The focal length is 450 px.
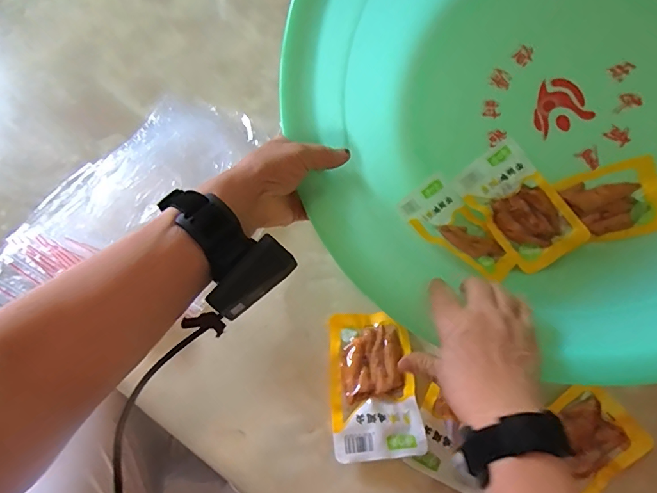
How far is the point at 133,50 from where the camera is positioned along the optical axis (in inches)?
27.51

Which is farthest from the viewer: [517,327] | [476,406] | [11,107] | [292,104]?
[11,107]

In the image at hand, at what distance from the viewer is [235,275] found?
0.346 meters

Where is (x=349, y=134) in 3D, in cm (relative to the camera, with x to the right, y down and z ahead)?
(2.2, -11.5, 46.2)

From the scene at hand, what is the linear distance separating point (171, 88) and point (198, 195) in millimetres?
391

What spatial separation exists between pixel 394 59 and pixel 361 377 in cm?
34.4

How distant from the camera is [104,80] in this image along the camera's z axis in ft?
2.124

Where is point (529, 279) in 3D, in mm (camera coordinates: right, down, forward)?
(215, 35, 478)

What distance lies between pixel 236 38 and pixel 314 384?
1.928 ft

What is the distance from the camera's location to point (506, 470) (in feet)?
0.889

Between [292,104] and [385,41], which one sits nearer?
[292,104]

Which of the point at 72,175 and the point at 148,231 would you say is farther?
the point at 72,175

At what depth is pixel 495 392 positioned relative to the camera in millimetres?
308

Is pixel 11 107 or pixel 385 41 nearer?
pixel 385 41

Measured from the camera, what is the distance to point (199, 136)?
0.585 metres

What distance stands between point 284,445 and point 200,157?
14.00 inches

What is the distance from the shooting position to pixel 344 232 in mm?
426

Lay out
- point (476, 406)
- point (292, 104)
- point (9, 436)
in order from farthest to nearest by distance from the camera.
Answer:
point (292, 104) → point (476, 406) → point (9, 436)

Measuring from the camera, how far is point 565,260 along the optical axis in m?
0.490

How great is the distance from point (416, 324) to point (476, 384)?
0.117 metres

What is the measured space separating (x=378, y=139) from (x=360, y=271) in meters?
0.162

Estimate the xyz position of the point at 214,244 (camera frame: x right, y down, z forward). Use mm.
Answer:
(-87, -1, 341)

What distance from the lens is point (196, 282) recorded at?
1.118 ft
